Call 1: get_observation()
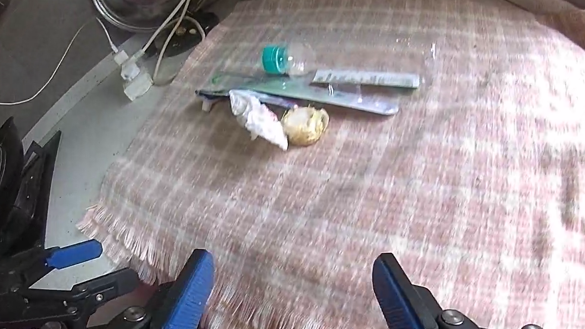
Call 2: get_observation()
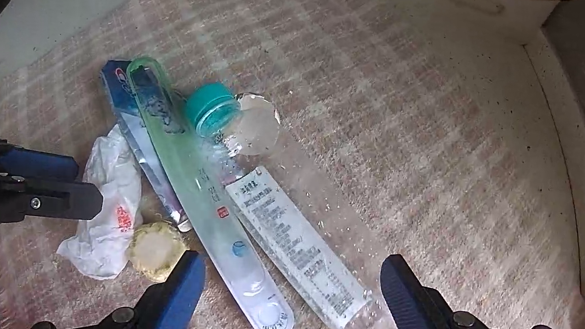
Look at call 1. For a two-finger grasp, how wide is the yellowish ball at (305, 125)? 1.7 inches.
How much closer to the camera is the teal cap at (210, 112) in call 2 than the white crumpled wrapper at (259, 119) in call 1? 3.8 inches.
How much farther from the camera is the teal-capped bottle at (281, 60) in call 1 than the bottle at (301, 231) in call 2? 5.1 inches.
